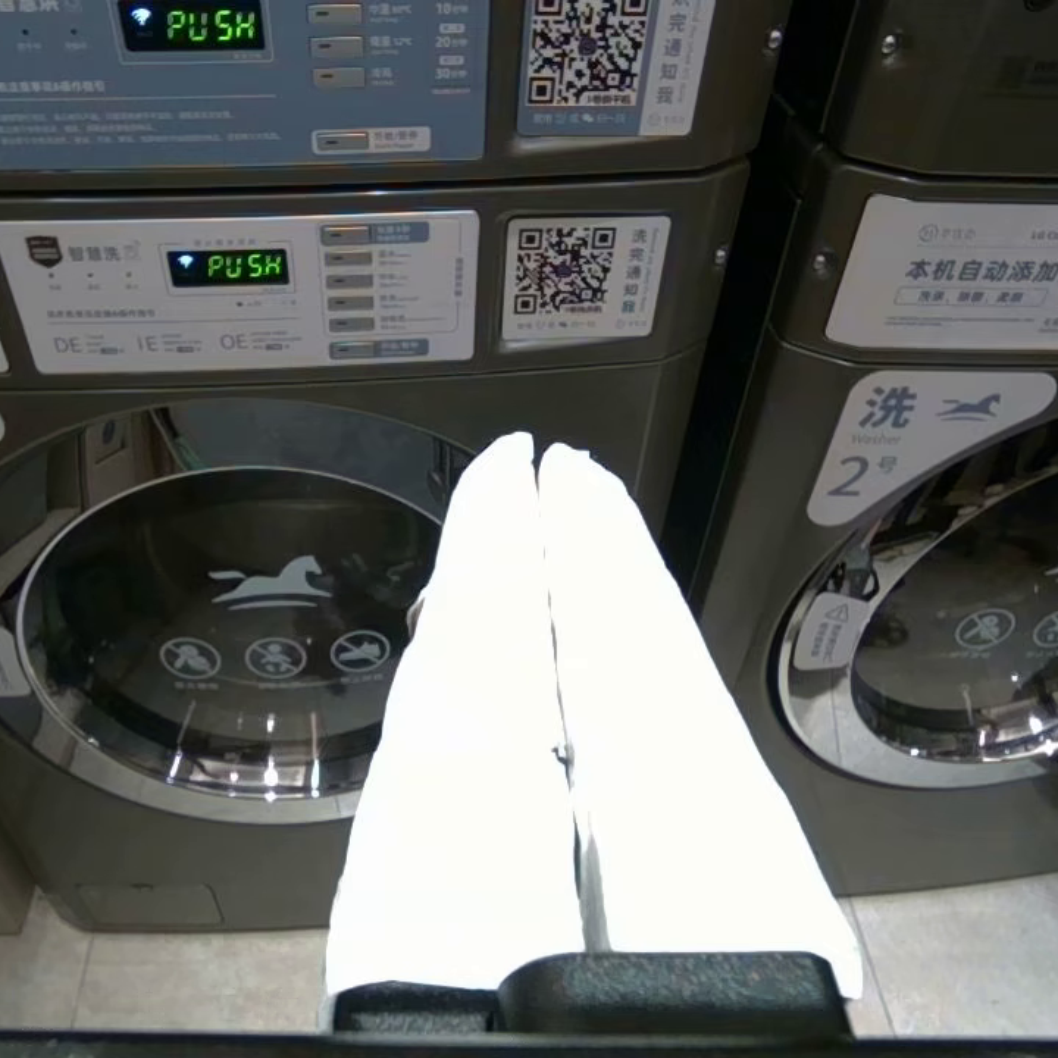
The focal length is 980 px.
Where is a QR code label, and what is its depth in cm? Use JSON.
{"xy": [587, 259], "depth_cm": 60.1}
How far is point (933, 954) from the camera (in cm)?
123.6
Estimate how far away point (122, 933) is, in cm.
122.4
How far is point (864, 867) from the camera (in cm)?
121.1
